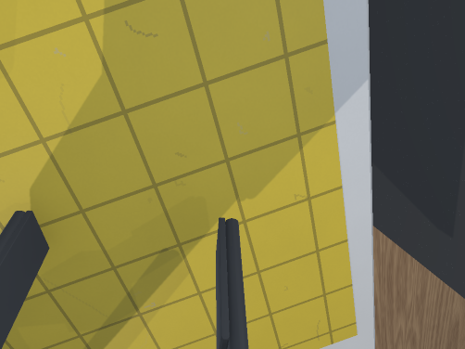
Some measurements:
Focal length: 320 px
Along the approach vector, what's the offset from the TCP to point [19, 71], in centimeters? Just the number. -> 1.9
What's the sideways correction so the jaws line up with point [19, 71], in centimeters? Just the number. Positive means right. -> -2.8
